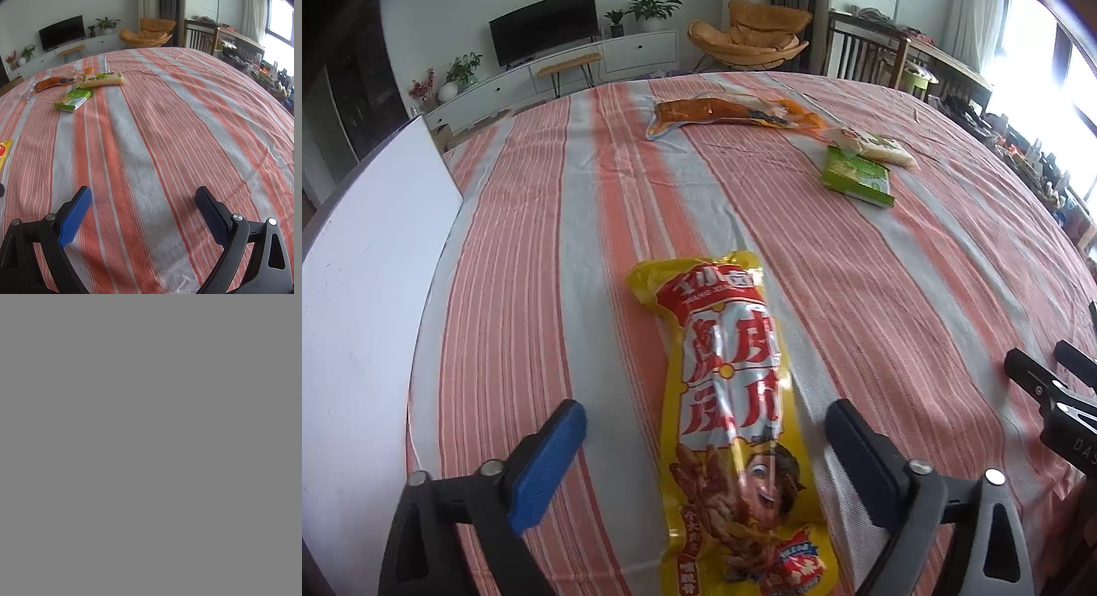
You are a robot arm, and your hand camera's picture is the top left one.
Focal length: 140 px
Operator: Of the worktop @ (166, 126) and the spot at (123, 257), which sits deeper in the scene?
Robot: the worktop @ (166, 126)
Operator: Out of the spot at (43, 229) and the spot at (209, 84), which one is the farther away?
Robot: the spot at (209, 84)
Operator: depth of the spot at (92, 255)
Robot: approximately 8.0 centimeters
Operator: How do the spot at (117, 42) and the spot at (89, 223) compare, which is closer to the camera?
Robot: the spot at (89, 223)
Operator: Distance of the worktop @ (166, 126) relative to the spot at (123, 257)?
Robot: approximately 14.5 centimeters
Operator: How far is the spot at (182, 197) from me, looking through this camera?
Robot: approximately 11.4 centimeters
